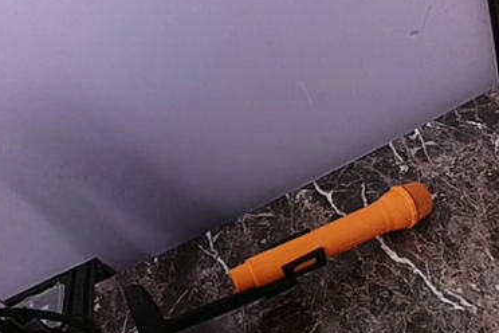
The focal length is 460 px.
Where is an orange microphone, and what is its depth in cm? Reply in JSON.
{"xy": [403, 204], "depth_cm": 47.4}
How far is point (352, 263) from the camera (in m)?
0.494
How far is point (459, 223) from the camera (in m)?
0.477
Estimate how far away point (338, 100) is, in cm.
63.9
